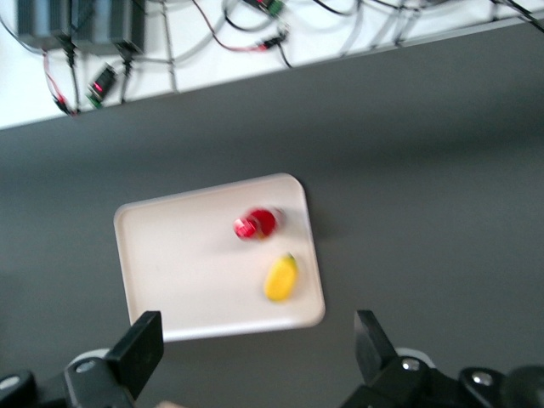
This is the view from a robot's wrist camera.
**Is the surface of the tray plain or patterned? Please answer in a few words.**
Plain, without a pattern

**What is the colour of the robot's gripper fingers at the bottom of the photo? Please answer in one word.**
Black

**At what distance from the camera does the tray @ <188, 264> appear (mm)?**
614

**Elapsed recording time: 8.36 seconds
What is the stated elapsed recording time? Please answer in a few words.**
8.36 seconds

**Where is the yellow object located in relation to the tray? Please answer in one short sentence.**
The yellow object is on the tray.

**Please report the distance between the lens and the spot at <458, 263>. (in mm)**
540

